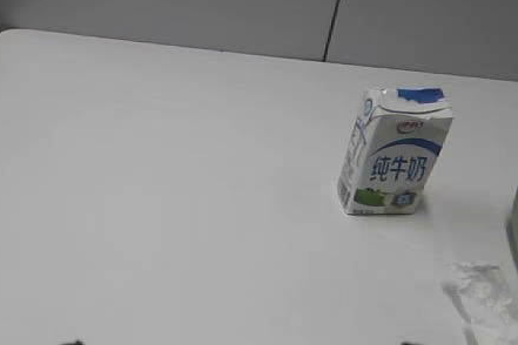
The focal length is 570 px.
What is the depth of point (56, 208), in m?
0.50
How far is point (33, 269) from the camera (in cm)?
44.9
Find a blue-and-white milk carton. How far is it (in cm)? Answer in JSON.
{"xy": [392, 153], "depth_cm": 47.3}
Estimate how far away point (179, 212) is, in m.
0.51
